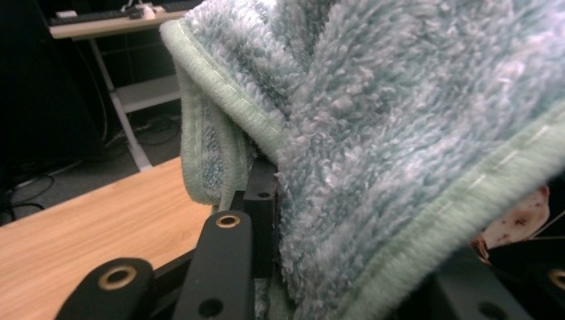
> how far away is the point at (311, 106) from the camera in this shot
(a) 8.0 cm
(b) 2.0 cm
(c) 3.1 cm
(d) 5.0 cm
(a) 8.0 cm
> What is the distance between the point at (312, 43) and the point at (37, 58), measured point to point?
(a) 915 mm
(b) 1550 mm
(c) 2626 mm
(b) 1550 mm
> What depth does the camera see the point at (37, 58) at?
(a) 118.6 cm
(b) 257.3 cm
(a) 118.6 cm
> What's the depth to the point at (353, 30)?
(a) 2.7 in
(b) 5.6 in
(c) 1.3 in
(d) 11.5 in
(a) 2.7 in
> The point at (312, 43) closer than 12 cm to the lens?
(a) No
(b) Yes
(b) Yes
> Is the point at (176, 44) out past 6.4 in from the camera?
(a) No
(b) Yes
(a) No
